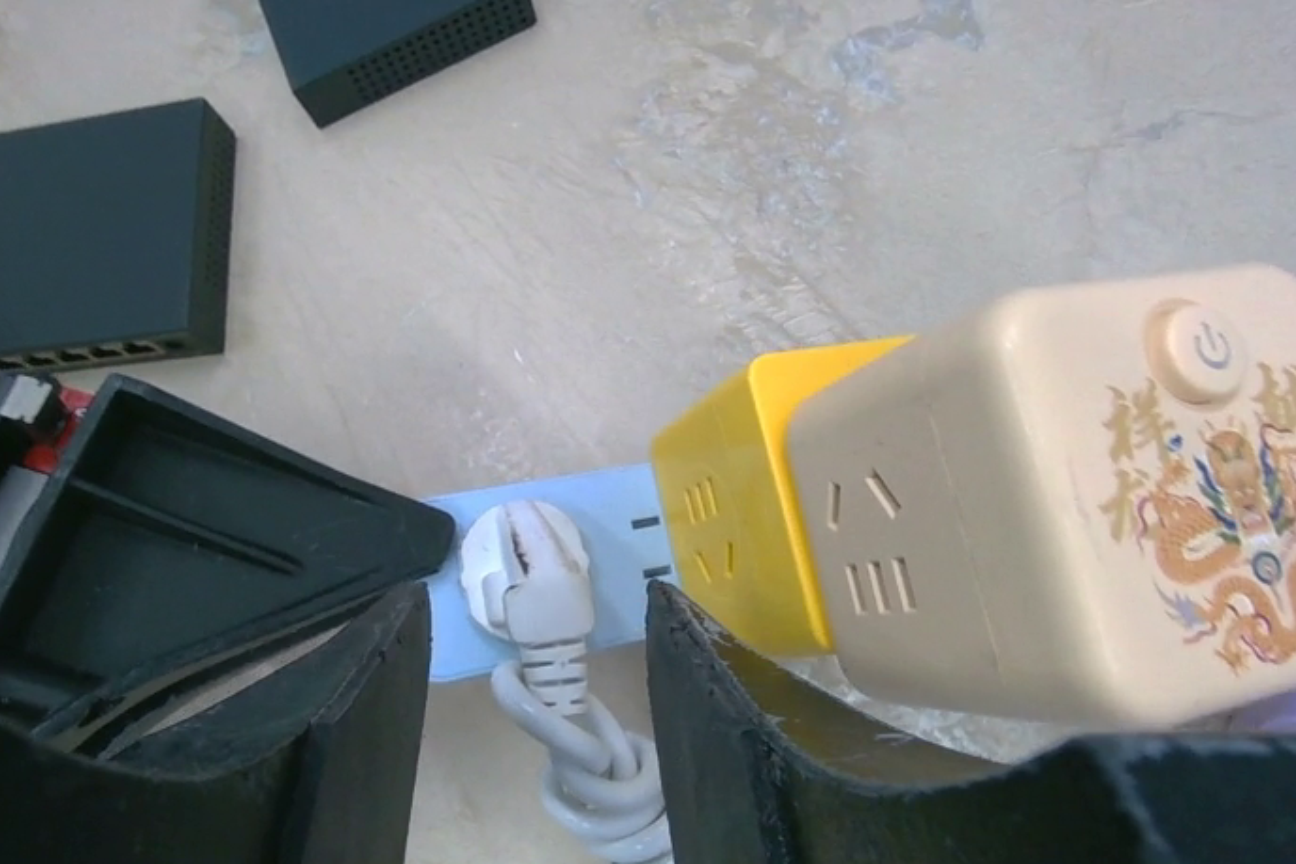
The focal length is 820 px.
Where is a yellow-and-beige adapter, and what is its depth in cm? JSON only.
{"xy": [999, 507], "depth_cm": 11.1}
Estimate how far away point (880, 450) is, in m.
0.132
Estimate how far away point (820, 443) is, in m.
0.148
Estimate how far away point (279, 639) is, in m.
0.183
